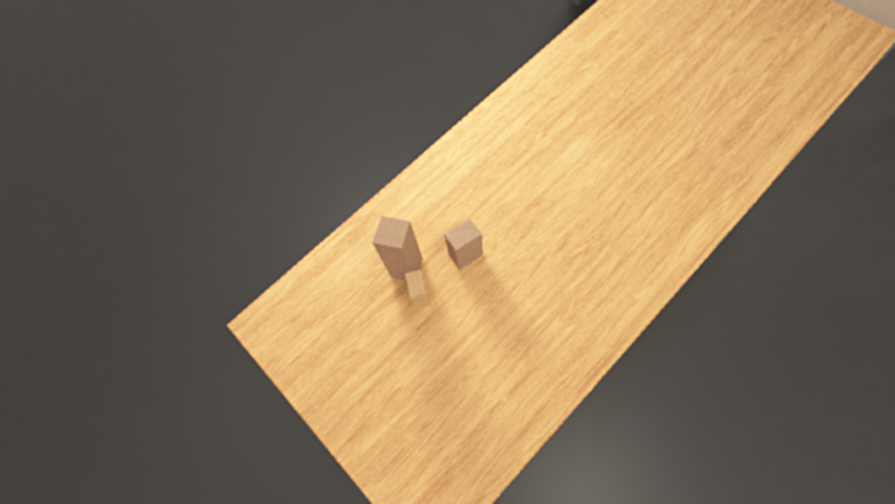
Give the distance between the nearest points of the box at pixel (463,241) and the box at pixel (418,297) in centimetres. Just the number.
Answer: 8.4
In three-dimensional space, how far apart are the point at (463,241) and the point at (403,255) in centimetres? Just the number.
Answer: 14.1
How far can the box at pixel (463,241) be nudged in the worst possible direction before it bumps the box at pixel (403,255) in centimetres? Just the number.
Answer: 6.3
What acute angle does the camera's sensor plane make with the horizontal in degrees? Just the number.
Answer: 24
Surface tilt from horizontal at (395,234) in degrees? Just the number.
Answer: 0
